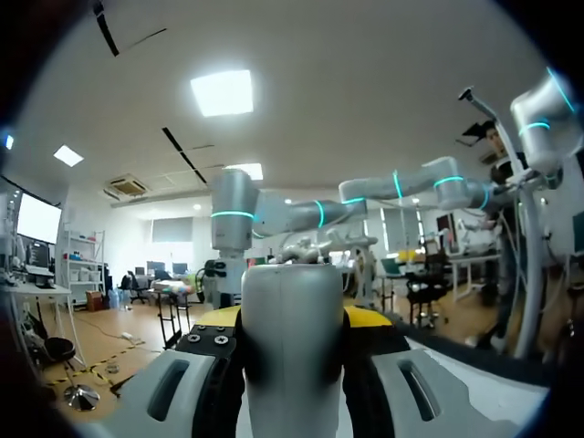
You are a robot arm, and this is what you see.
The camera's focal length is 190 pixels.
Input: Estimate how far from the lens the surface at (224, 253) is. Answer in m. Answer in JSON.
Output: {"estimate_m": 0.40}
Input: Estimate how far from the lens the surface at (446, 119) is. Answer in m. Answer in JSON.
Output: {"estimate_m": 1.83}
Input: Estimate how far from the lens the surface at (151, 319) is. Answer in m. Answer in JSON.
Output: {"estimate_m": 2.48}
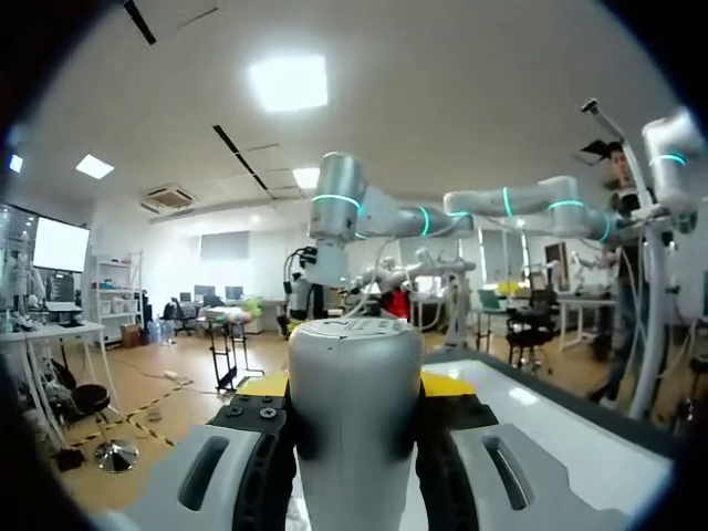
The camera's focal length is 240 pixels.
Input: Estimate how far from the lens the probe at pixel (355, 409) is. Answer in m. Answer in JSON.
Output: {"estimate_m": 0.07}
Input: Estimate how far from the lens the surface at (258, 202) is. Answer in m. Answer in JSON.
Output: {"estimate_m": 3.78}
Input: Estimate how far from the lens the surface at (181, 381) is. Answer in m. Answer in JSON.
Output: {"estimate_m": 1.84}
